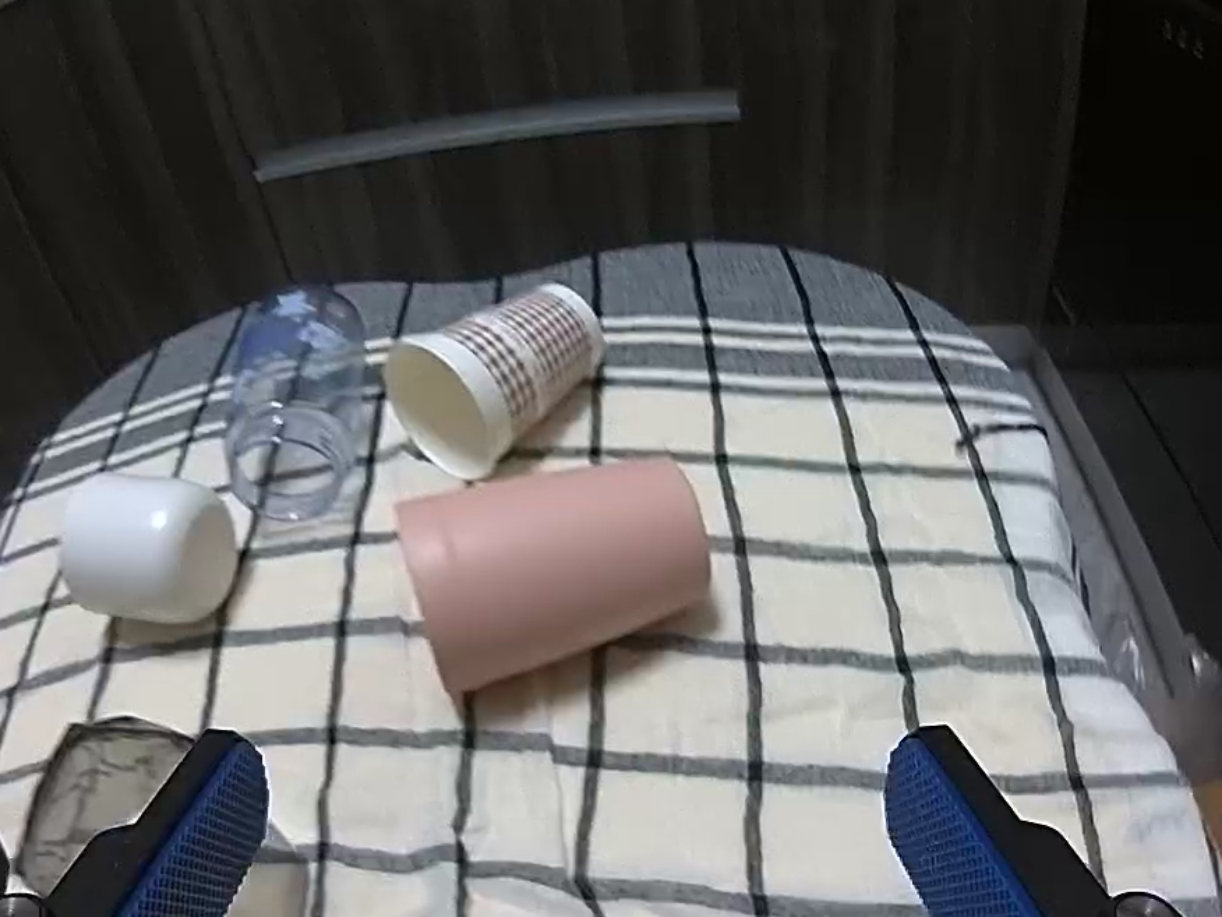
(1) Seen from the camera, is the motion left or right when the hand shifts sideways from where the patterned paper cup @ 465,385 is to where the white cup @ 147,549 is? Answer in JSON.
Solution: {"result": "left"}
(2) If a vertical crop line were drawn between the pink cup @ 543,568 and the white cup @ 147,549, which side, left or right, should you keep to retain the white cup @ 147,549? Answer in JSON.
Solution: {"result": "left"}
